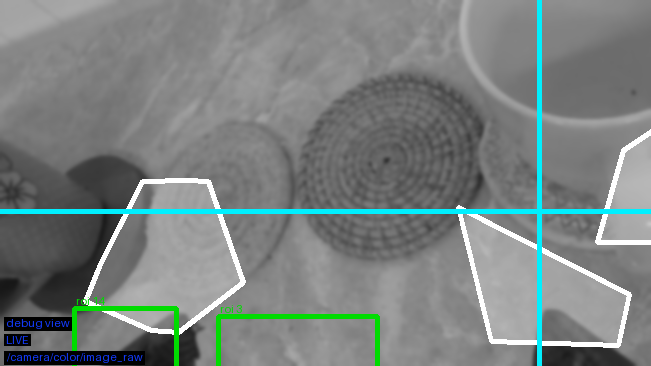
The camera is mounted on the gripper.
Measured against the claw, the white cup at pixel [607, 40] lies right.
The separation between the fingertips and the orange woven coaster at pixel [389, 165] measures 7.6 inches.
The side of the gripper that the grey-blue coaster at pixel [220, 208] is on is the left.
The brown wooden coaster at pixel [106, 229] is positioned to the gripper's left.
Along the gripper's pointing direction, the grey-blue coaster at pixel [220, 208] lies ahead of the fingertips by 7.9 inches.
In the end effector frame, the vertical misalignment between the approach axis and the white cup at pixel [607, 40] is 0.7 inches up.
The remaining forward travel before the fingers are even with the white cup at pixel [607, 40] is 5.9 inches.
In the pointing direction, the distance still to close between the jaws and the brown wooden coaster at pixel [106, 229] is 8.5 inches.
